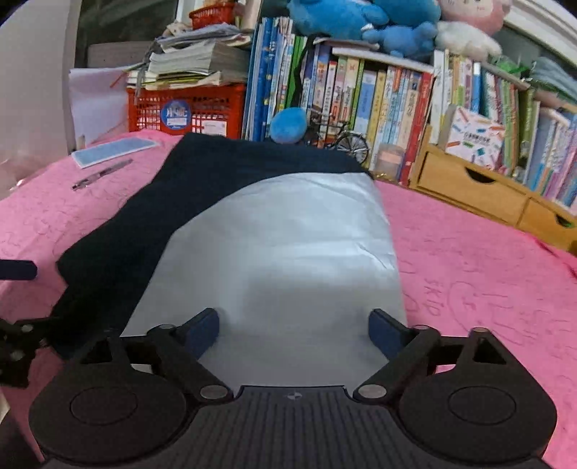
the spot at column 335, row 244 z distance from camera: 19 cm.
sensor-to-spot at column 118, row 158 distance: 42 cm.
the spot at column 411, row 448 distance to camera: 4 cm.
spatial distance the spot at column 450, row 289 to the spot at column 174, row 71: 59 cm.
depth at the spot at column 418, row 209: 38 cm.
distance from the spot at column 335, row 244 to the spot at column 411, row 448: 16 cm.
more distant: the spot at column 450, row 289 or the spot at column 174, row 71: The spot at column 174, row 71.
depth to the spot at column 503, row 194: 39 cm.
